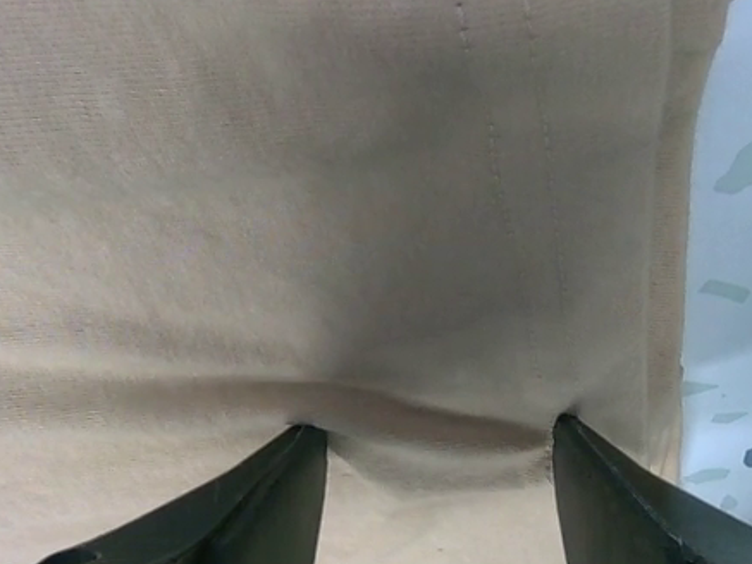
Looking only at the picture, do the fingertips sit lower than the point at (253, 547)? No.
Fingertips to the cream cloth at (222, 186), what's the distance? About 71 mm from the cream cloth at (222, 186).
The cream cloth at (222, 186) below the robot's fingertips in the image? No.
